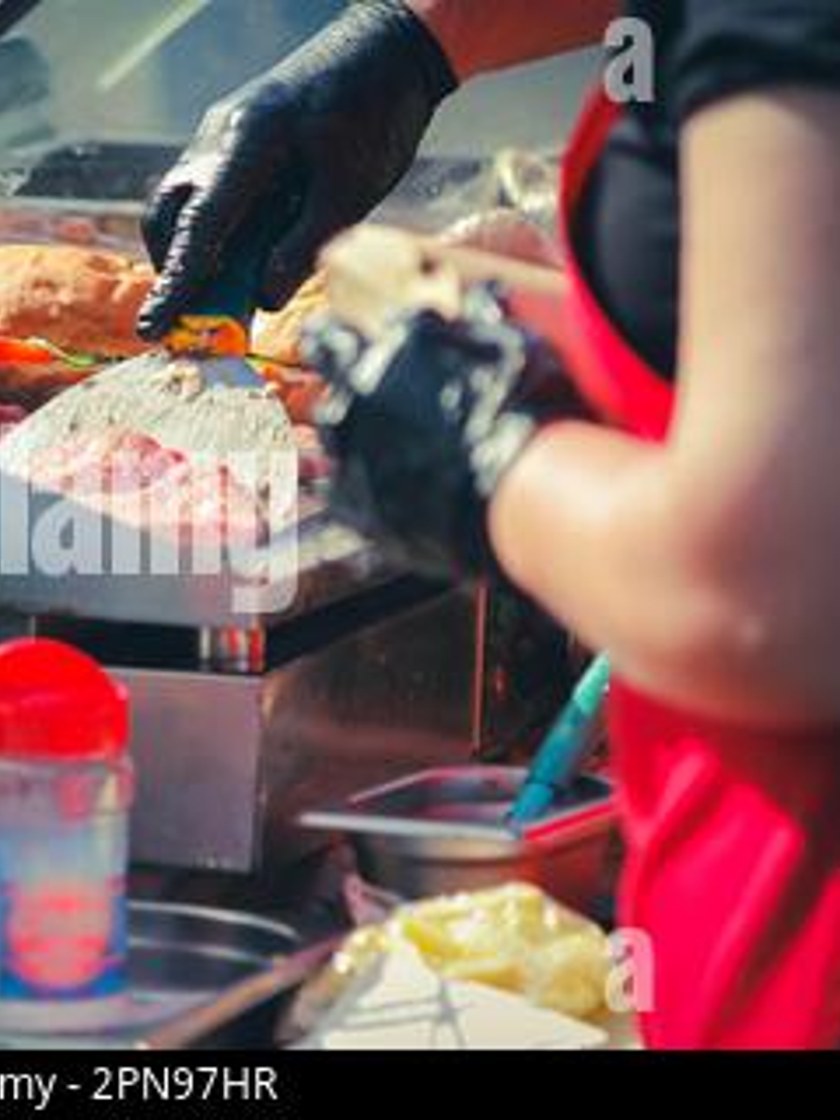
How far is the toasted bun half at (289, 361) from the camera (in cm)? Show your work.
Endpoints: (306, 280), (303, 425)
Real span ≈ 17.0 cm
Span in pixels = sqrt((306 - 303)^2 + (425 - 280)^2) = 145 px
Focal length ≈ 2520 px
Depth = focal length * real span / span in pixels = 2520 * 17.0 / 145 = 295.4 cm
